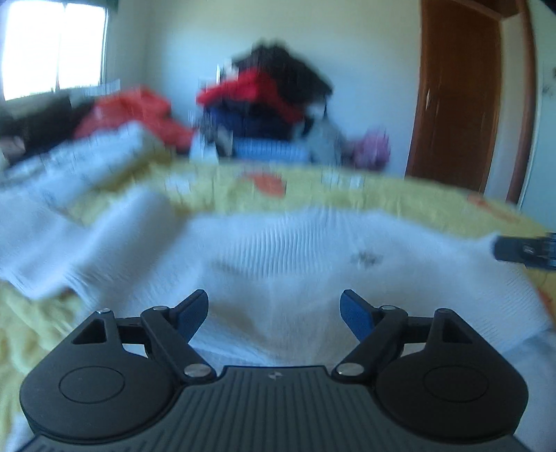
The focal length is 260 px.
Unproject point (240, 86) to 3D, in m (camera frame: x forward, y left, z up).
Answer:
(1.396, 0.209, 0.877)

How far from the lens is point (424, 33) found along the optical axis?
1.43m

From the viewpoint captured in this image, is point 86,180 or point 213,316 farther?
point 86,180

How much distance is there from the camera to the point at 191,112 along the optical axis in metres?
2.19

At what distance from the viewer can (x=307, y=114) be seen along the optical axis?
64.92 inches

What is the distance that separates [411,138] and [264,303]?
2.25 m

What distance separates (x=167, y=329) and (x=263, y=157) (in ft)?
2.36

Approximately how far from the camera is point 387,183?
0.54 meters

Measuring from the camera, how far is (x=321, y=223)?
33.1cm

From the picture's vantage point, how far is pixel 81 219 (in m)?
0.29

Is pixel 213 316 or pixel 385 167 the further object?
pixel 385 167

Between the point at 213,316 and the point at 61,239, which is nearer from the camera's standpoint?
the point at 213,316

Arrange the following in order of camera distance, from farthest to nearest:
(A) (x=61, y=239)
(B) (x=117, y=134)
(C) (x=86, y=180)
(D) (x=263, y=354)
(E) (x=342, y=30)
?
(E) (x=342, y=30) > (B) (x=117, y=134) > (C) (x=86, y=180) > (A) (x=61, y=239) > (D) (x=263, y=354)

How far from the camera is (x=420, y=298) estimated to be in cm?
20.2

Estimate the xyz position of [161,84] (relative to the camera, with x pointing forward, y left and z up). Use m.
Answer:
(2.134, 1.142, 1.471)

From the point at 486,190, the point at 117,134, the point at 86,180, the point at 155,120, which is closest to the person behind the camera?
the point at 86,180

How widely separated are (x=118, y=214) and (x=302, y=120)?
1.63m

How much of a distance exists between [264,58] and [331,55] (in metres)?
0.68

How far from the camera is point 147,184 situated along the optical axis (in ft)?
1.41

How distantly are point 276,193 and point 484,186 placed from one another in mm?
2505

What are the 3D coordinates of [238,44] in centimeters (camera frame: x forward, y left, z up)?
(184.1, 32.2, 164.2)

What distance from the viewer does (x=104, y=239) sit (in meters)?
0.20

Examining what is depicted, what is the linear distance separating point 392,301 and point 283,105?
1545 millimetres
